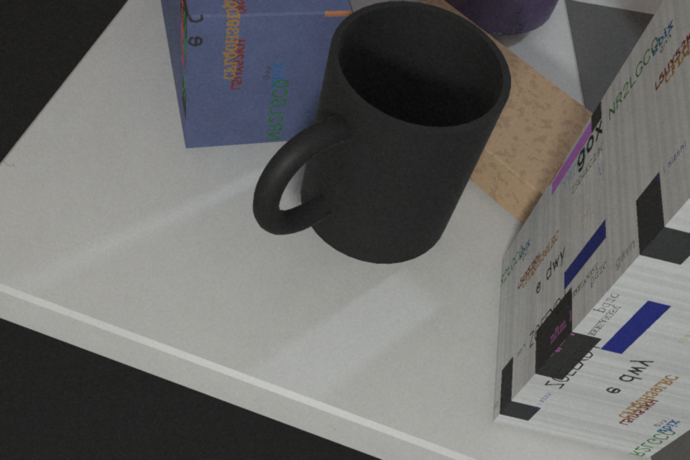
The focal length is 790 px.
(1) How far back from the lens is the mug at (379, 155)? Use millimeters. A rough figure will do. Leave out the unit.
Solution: 283
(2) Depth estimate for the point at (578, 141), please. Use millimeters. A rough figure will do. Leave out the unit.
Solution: 281
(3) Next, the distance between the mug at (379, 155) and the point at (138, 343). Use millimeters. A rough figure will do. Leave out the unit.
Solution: 117
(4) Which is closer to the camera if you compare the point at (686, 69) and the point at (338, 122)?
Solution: point at (686, 69)
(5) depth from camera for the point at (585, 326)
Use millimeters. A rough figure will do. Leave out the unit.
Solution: 239
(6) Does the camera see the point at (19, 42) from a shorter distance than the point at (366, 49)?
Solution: No.
